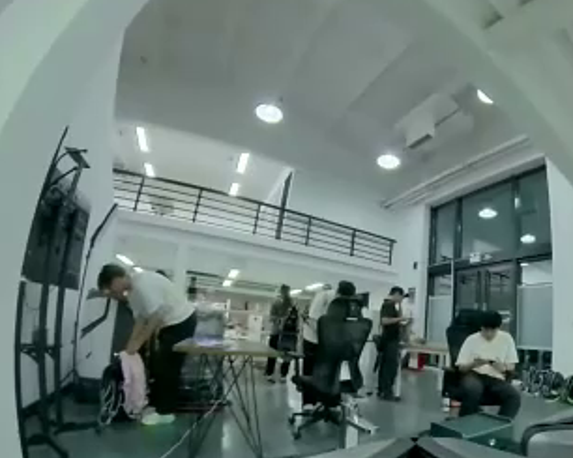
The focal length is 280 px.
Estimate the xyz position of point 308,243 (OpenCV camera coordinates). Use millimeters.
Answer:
(535, 374, 7487)

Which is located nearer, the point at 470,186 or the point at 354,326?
the point at 354,326

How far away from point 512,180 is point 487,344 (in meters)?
5.141

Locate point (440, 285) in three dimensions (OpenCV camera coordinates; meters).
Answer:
(3.750, 1.307, 6.193)

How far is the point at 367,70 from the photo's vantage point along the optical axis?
5.316 m

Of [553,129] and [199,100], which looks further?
[199,100]

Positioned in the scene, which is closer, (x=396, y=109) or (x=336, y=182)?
(x=396, y=109)

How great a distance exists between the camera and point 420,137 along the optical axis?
535.0 centimetres

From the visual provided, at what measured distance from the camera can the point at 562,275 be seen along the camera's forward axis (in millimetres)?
3046

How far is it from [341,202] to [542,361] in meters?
6.381

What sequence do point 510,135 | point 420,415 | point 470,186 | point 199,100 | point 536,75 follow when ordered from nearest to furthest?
1. point 536,75
2. point 420,415
3. point 510,135
4. point 470,186
5. point 199,100

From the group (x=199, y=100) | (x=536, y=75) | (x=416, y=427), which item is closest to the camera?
(x=536, y=75)

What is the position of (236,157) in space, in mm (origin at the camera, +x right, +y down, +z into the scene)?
(-1372, -1918, 8284)

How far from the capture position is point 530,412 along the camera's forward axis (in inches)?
77.76

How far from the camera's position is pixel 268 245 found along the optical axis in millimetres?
6899

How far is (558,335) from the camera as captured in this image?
9.044ft

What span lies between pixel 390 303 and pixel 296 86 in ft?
16.474

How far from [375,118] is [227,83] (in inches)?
130.39

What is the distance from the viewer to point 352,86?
19.034ft

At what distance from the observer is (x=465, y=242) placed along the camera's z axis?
5888 millimetres

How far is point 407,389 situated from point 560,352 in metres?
2.643

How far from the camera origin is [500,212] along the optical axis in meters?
5.109

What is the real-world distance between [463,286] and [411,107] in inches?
168.11
